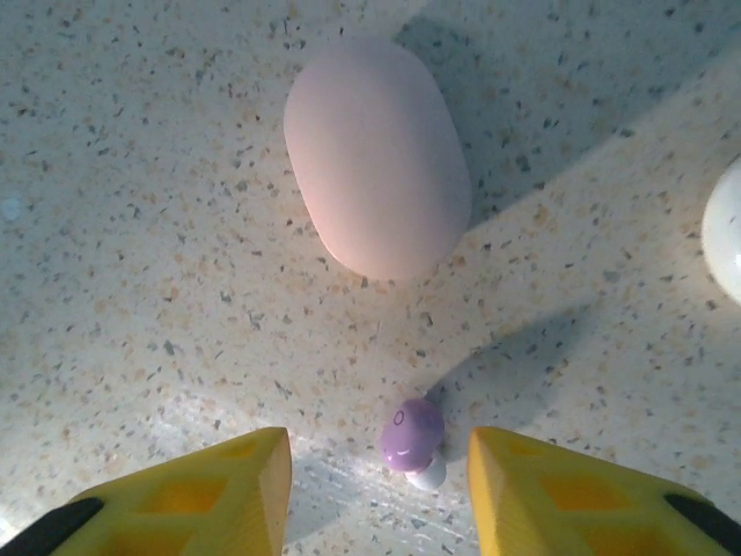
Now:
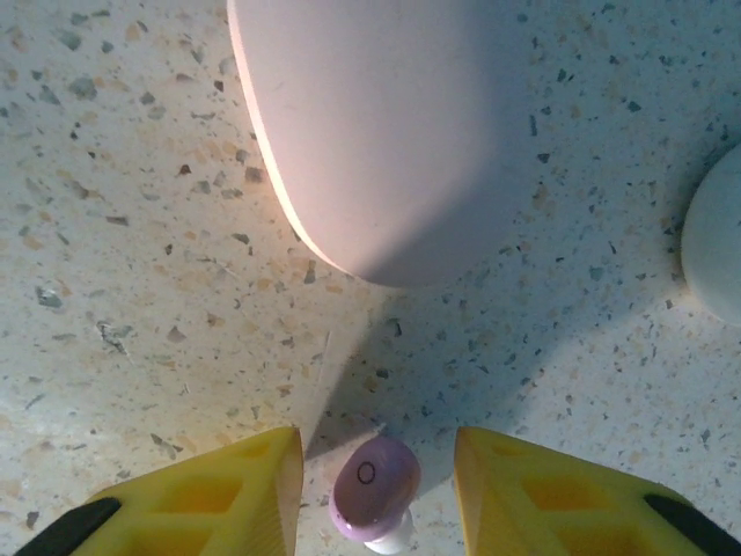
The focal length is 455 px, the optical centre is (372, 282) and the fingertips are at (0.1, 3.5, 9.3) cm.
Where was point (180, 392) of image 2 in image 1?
[290, 355]
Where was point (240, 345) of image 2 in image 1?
[323, 328]
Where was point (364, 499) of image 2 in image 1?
[397, 437]
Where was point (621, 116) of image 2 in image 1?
[614, 143]
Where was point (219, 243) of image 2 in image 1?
[309, 264]
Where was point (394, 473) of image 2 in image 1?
[420, 422]
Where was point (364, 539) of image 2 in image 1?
[400, 469]
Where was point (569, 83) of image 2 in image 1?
[555, 128]
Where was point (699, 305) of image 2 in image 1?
out of view
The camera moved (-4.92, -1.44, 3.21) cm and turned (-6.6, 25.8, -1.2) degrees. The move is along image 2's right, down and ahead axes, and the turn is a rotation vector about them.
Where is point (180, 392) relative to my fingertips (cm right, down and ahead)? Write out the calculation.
Same point in image 1: (290, 355)
Lens distortion: small
Corrected for the turn = (290, 355) rotated by (6.6, -25.8, 1.2) degrees = (43, 306)
Disparity in x = 43 − 180 = -137 px
Pixels from centre = 43 − 372 = -329 px
Depth = (focal length × move right − pixels from centre × move ahead) / disparity = (455 × (-4.92) − (-329) × 3.21) / (-137) = (-2238.6 − (-1056.09)) / (-137) = -1182.51 / (-137) = 8.6 cm
Right of the camera = (x − centre x) × depth / focal length = (180 − 372) × 8.6 / 455 = -3.6 cm
Down from the camera = (y − centre y) × depth / focal length = (392 − 282) × 8.6 / 455 = 2.1 cm
From the fingertips = (right, down, depth) − fingertips = (-3.6, 2.1, 8.6) − (0.1, 3.5, 9.3) = (-3.7, -1.4, -0.7) cm
Between the fingers? maybe
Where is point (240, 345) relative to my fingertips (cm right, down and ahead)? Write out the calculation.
Same point in image 1: (323, 328)
Lens distortion: small
Corrected for the turn = (323, 328) rotated by (6.6, -25.8, 1.2) degrees = (88, 274)
Disparity in x = 88 − 240 = -152 px
Pixels from centre = 88 − 372 = -284 px
Depth = (focal length × move right − pixels from centre × move ahead) / disparity = (455 × (-4.92) − (-284) × 3.21) / (-152) = (-2238.6 − (-911.64)) / (-152) = -1326.96 / (-152) = 8.7 cm
Right of the camera = (x − centre x) × depth / focal length = (240 − 372) × 8.7 / 455 = -2.5 cm
Down from the camera = (y − centre y) × depth / focal length = (345 − 282) × 8.7 / 455 = 1.2 cm
From the fingertips = (right, down, depth) − fingertips = (-2.5, 1.2, 8.7) − (0.1, 3.5, 9.3) = (-2.6, -2.3, -0.6) cm
Between the fingers? no
